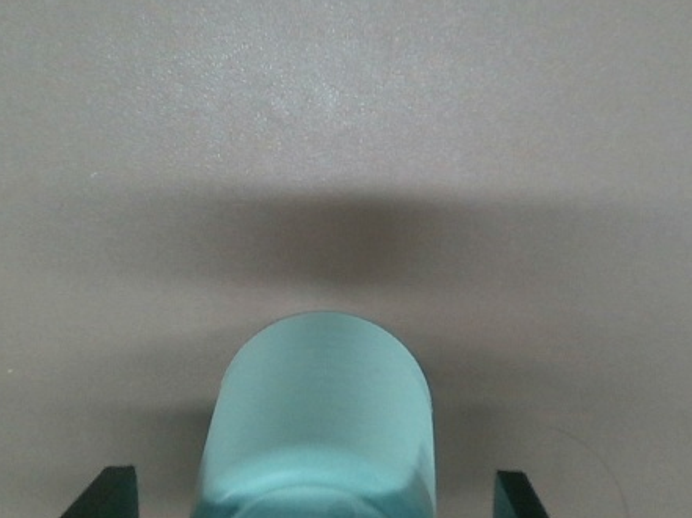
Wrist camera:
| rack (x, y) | not in this picture |
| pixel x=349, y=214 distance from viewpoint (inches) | 8 |
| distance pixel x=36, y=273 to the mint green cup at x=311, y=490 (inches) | 5 |
